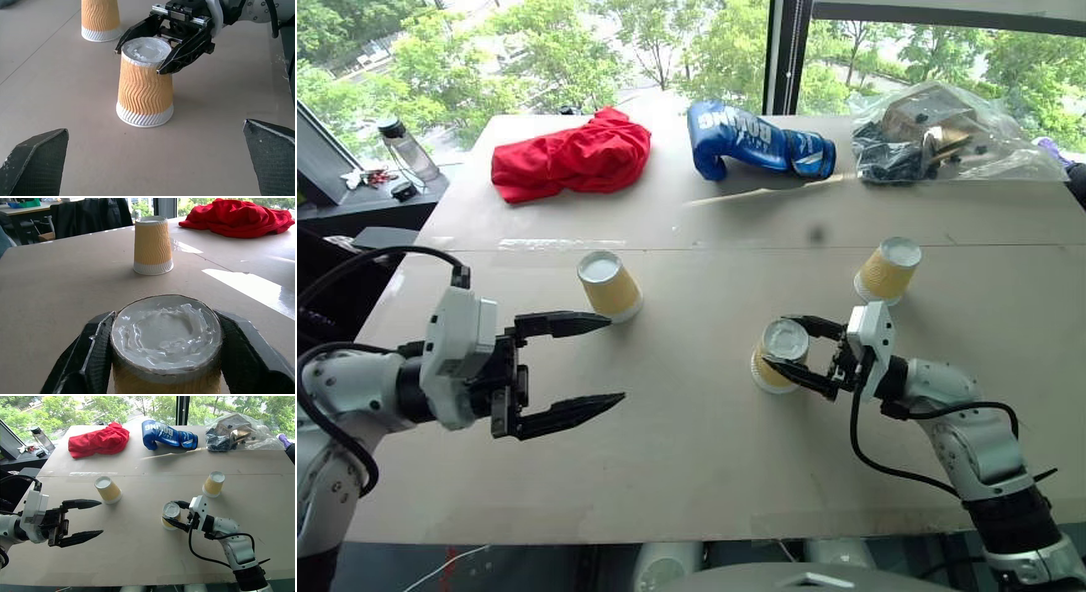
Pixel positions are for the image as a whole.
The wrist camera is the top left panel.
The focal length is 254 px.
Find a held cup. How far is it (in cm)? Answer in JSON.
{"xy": [145, 85], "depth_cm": 26.5}
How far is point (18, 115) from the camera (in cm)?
31.7
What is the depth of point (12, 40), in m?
0.44
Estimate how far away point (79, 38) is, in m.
0.44
